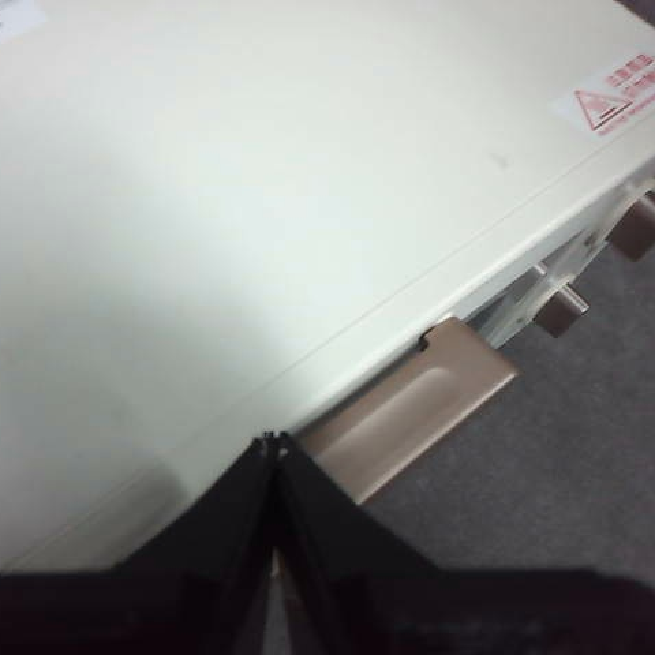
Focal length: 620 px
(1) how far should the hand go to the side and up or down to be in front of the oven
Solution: Left: 4.0 cm / up: 3.3 cm.
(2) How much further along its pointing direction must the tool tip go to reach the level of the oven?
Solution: Approx. 7.9 cm.
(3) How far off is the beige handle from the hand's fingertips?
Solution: Approx. 5.8 cm.
